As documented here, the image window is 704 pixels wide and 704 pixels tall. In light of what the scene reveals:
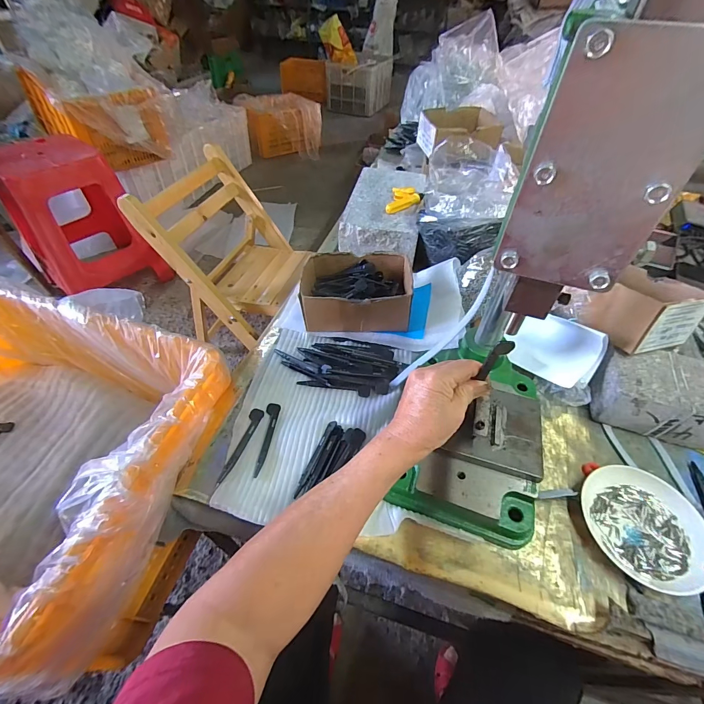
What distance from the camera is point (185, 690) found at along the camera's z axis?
0.625ft

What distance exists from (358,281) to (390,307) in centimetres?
7.0

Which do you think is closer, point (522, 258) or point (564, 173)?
point (564, 173)

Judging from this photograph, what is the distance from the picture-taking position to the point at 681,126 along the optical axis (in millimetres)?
167

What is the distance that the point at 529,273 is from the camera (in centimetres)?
24.4

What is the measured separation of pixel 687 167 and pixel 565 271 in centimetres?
7.4

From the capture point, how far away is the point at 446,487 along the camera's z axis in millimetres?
357

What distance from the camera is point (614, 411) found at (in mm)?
430

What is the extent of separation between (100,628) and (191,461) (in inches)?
6.49

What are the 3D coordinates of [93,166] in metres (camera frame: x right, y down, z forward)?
(-0.761, -0.544, 1.042)

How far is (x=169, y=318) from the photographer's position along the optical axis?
4.178 ft

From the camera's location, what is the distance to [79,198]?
49.30 inches

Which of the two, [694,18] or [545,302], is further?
[545,302]

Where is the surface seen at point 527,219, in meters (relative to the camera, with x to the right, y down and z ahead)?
(0.109, -0.082, 0.220)

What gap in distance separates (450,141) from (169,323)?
1079mm

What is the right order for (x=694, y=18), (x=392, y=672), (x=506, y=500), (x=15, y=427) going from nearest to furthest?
(x=694, y=18) < (x=506, y=500) < (x=15, y=427) < (x=392, y=672)

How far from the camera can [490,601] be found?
1.078ft

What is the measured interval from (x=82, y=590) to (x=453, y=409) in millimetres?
367

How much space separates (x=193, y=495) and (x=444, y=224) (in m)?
0.519

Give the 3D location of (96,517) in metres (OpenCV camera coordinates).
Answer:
(-0.234, 0.151, 0.325)

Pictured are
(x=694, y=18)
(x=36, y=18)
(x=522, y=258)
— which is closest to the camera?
(x=694, y=18)

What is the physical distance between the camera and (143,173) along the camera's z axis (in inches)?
54.59

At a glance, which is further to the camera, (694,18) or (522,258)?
(522,258)
